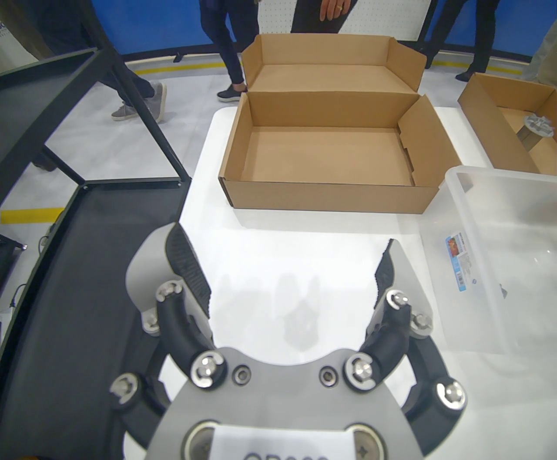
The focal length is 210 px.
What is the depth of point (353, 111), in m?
0.382
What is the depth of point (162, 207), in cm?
58.1
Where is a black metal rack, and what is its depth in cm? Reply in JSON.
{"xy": [72, 336], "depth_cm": 41.9}
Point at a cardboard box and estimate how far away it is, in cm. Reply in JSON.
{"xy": [345, 152], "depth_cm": 37.3}
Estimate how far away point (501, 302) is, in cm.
15.8
